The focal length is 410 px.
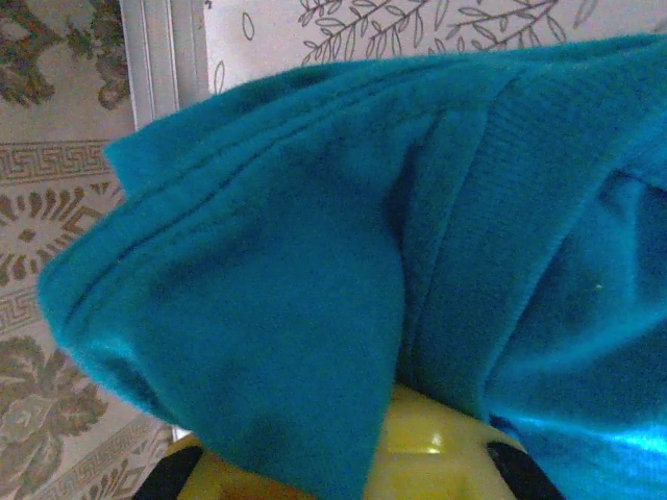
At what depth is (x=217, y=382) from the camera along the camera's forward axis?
0.063 metres

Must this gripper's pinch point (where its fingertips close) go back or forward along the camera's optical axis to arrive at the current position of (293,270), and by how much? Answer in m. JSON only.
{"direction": "back", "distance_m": 0.019}

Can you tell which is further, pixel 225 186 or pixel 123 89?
pixel 123 89

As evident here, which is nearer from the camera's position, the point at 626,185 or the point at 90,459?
the point at 626,185

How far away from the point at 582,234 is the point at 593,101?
0.027 meters

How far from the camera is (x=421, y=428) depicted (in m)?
0.072

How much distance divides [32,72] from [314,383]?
6.22 inches

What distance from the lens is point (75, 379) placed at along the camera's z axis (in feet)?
0.582

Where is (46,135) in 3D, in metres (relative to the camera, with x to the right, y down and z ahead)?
(-0.110, -0.044, 0.152)

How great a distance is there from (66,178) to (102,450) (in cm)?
13.1

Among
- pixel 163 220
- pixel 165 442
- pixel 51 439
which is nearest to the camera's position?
pixel 163 220

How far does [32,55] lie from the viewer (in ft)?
0.473

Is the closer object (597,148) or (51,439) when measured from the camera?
(597,148)

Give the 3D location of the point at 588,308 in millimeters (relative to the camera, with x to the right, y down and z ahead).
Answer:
(55, 13, 89)

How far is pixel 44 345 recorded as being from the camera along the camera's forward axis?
16.2cm

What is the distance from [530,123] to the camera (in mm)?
81

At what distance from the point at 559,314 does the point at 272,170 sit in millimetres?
69

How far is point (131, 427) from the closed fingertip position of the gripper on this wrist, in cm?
17.2

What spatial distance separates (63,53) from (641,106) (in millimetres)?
187

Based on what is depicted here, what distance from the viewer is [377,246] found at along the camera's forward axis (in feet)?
0.276

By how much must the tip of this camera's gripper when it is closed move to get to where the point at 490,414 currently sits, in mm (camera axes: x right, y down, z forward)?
(35, 5, 4)

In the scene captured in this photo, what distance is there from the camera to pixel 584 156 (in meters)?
0.080

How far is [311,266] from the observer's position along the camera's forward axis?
7.6 centimetres

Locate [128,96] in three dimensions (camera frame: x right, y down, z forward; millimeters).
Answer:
(-93, -69, 179)

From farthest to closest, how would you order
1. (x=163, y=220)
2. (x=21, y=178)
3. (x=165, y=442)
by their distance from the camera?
1. (x=165, y=442)
2. (x=21, y=178)
3. (x=163, y=220)

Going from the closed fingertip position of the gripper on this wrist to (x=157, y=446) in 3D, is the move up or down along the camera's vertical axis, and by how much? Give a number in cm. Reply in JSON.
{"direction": "down", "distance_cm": 7.8}

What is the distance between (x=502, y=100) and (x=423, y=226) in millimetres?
30
